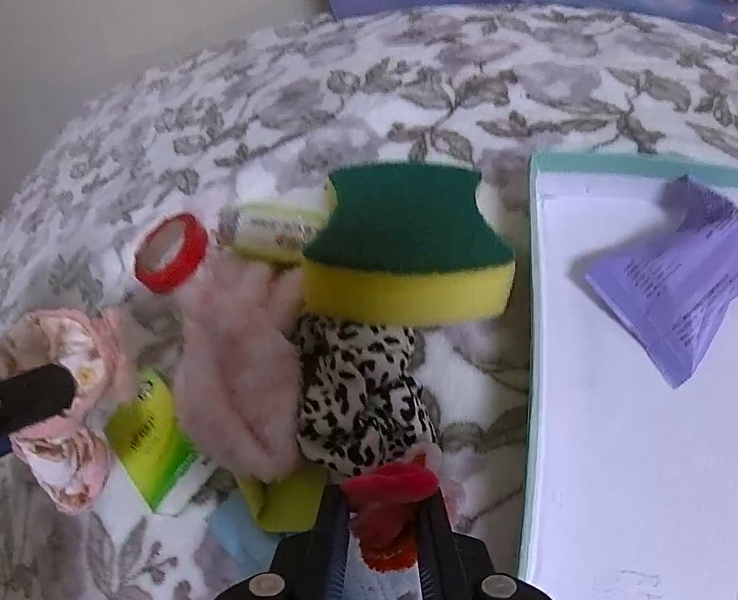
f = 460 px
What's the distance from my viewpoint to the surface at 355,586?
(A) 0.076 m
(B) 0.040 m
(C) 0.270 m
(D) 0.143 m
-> D
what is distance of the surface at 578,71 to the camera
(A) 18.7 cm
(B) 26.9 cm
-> B
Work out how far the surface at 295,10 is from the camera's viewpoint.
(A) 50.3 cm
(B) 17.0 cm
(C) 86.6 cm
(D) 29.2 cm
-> A
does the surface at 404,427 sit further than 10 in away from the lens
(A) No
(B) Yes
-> A
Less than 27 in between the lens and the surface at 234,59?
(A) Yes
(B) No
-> A
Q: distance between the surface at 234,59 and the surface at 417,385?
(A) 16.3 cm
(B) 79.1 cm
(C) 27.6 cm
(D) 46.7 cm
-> D
